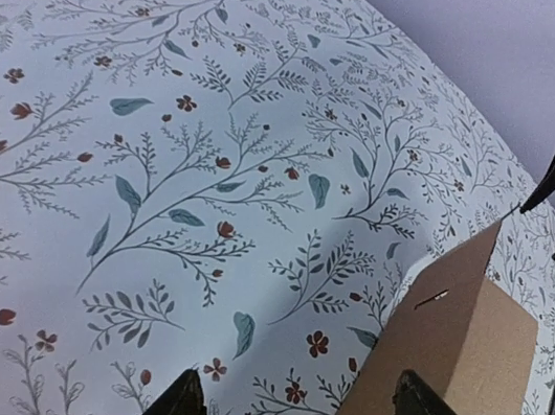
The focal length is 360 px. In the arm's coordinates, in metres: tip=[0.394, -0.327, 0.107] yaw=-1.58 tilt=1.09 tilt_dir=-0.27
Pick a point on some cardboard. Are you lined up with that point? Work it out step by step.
Cardboard: pixel (459, 331)
Spot straight below the gripper: (214, 400)
Offset right in the image ~ 0.099 m
Offset up in the image ~ 0.030 m
Image right, in the arm's axes = (cos(yaw), sin(yaw)) = (cos(-1.58), sin(-1.58)) = (-0.009, -1.000)
Image up, in the arm's axes = (-sin(yaw), cos(yaw)) = (1.000, -0.009)
Move = offset right * image right + offset up * image up = 0.099 * (-0.009, -1.000) + 0.030 * (1.000, -0.009) = (0.029, -0.099) m
Goal = tip + move = (0.394, -0.327) + (0.029, -0.099) = (0.423, -0.426) m
Distance to move = sqrt(0.029**2 + (-0.099)**2) = 0.103 m
Lined up (within 0.02 m)? 0.103 >= 0.02, so no
